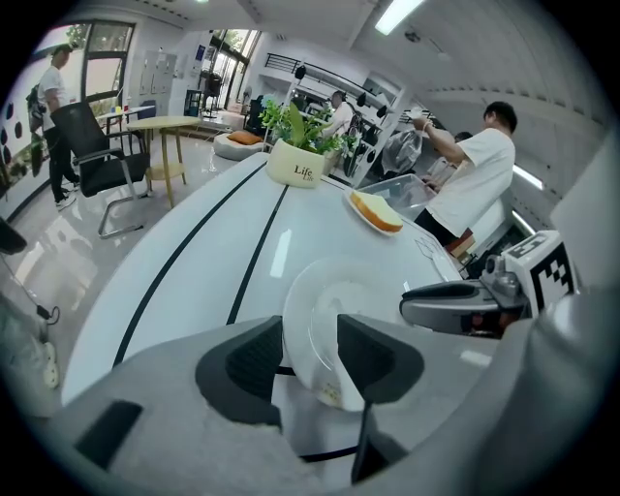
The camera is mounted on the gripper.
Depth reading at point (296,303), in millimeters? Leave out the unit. 130
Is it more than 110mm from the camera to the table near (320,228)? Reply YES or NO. YES
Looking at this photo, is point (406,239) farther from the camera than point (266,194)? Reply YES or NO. YES
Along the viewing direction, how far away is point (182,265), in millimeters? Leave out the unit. 112
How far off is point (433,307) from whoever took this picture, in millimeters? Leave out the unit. 112
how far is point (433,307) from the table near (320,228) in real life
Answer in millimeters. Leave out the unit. 184
